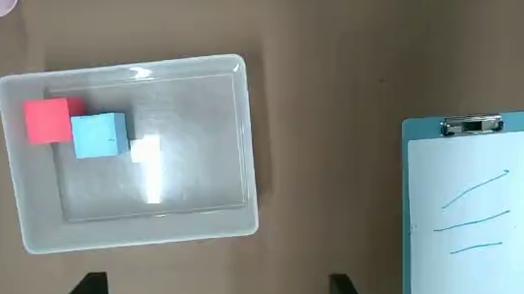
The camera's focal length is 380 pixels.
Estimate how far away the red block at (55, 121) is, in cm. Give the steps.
True size ≈ 6.2 cm
Opposite edges: (53, 98), (57, 143)
Apparent size = √((57 − 53)² + (143 − 98)²) = 45 px
Depth = focal length × true size ÷ apparent size = 380 × 6.2 ÷ 45 = 52.4 cm
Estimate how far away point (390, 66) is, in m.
0.58
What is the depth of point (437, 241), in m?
0.62
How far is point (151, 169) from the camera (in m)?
0.60
